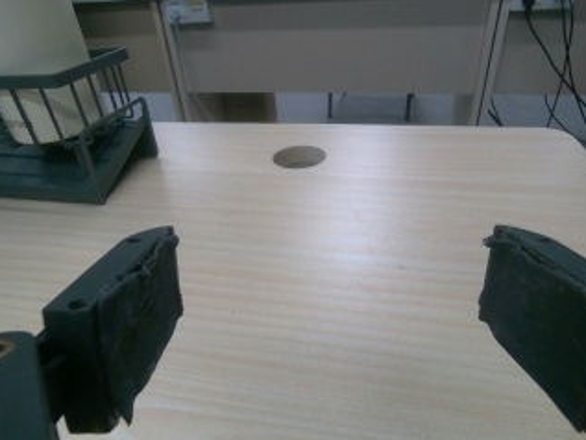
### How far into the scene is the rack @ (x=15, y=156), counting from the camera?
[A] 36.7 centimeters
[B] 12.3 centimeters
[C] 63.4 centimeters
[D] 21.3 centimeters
[A]

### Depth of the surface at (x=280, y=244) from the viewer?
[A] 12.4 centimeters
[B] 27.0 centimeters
[B]

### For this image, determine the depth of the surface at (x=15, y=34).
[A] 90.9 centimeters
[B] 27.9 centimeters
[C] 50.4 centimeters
[B]

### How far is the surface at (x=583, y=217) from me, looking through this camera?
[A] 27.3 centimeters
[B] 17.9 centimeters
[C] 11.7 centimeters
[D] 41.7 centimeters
[A]

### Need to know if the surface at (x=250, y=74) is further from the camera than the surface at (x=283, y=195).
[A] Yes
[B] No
[A]

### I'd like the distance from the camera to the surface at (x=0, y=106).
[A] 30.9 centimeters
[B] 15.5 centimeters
[A]

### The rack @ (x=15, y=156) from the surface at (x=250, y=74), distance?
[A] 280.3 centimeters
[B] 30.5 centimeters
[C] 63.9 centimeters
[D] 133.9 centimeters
[D]

